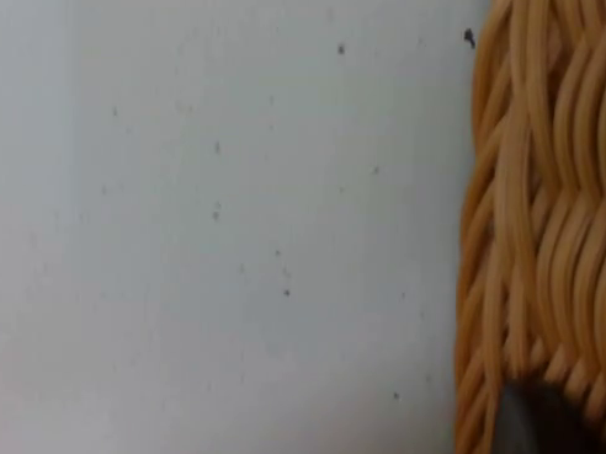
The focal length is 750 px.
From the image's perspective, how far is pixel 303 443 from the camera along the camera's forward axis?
15.1cm

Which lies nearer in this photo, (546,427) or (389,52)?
(546,427)

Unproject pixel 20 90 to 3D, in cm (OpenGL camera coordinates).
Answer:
(-4.4, 2.1, -11.7)

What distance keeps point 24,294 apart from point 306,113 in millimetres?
58

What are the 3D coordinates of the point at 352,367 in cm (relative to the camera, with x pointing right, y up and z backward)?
(1.0, -2.9, -15.4)

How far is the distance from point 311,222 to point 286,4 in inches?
1.57

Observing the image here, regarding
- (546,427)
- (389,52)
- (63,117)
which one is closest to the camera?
(546,427)

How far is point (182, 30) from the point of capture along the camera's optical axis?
0.129m

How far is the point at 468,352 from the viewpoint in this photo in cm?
13.2

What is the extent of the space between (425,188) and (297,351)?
0.136ft

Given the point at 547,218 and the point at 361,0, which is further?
the point at 361,0

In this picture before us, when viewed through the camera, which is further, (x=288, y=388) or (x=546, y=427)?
(x=288, y=388)

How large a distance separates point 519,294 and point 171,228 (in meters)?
0.059

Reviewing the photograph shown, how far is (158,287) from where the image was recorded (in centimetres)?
13.2

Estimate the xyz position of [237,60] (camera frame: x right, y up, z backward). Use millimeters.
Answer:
(-12, 29, -133)

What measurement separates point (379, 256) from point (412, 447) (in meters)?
0.044

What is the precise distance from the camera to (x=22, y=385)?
12.6 cm

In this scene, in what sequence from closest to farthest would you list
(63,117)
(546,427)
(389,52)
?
(546,427), (63,117), (389,52)

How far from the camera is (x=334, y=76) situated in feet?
0.456

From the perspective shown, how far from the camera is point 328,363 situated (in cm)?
15.1

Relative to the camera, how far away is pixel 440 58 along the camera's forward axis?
0.148 meters

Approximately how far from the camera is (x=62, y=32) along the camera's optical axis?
0.119 m
